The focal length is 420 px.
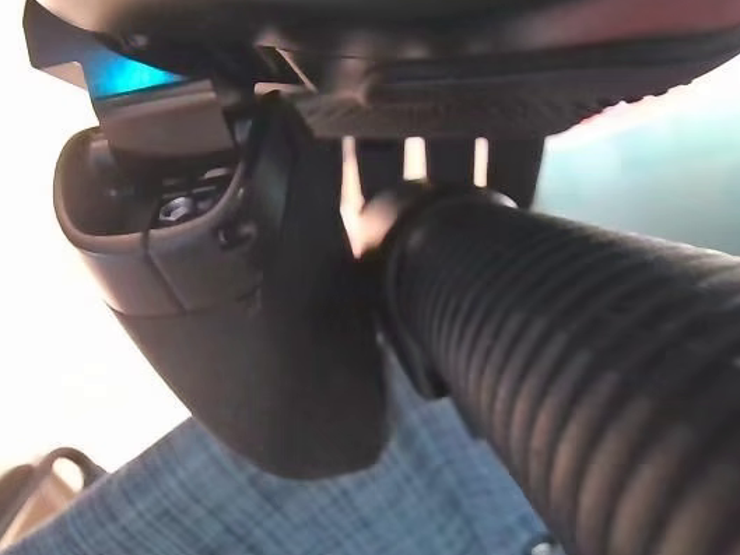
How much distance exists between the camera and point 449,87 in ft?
0.21

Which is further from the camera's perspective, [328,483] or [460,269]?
[328,483]

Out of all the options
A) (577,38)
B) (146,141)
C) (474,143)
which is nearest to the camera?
(577,38)

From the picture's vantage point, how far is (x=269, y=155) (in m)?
0.07

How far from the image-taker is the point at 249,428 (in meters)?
0.09

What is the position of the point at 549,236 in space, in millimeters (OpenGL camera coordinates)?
(31, 7, -71)

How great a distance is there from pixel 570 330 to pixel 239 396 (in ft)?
0.21

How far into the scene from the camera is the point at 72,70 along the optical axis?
68 millimetres

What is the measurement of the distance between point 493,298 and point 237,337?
4.8 centimetres

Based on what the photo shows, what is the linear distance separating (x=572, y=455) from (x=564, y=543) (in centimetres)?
1.4

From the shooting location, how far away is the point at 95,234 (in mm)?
75

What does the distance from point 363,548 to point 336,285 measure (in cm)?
8.1

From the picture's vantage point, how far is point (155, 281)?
2.88 inches

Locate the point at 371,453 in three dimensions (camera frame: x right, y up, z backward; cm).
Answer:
(0.0, -4.4, -10.7)

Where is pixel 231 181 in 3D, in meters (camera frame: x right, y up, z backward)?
(-0.023, 0.016, -0.073)

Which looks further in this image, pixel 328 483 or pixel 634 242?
pixel 328 483

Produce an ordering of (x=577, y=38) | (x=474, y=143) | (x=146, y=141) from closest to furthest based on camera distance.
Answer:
(x=577, y=38)
(x=146, y=141)
(x=474, y=143)

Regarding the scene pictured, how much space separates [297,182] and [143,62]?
1.15 inches

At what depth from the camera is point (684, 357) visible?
0.04m

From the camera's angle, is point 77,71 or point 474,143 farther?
point 474,143

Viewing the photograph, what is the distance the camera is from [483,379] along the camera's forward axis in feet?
0.22

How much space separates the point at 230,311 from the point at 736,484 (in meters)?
0.07

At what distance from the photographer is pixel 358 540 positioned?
4.72 inches
